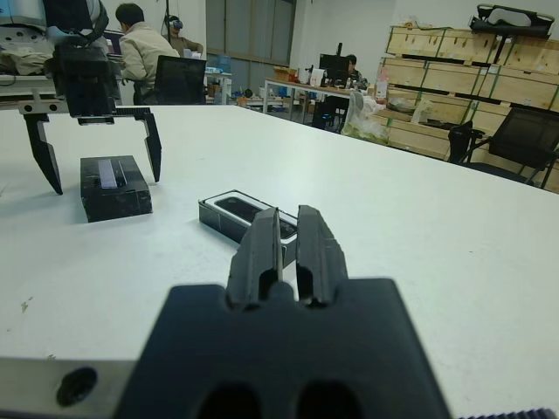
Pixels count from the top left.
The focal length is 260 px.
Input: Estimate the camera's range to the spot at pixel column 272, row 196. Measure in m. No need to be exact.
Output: 0.33
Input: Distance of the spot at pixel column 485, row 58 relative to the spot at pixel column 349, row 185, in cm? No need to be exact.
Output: 291
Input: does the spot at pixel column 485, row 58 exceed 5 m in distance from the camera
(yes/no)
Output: No
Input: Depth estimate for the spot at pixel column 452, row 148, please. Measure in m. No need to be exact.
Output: 2.14
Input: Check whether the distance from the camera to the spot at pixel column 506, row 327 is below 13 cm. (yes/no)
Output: No
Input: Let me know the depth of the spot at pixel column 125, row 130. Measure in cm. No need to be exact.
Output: 51
